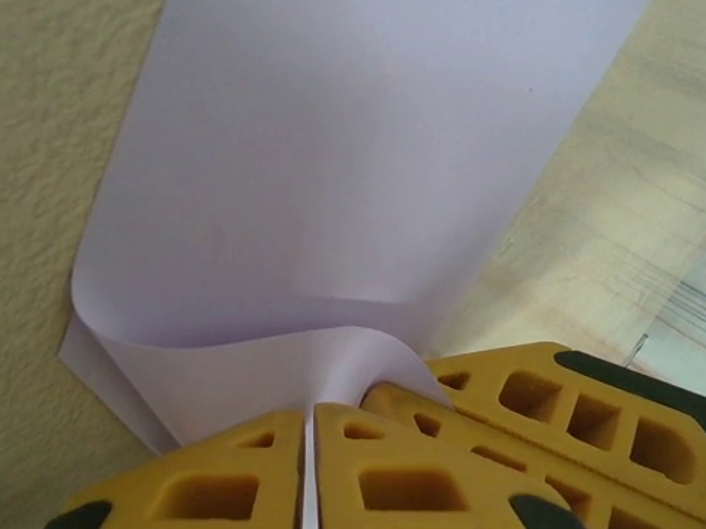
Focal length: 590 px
The paper located at [387, 33] within 140 mm of the fingers' ends?
Answer: Yes
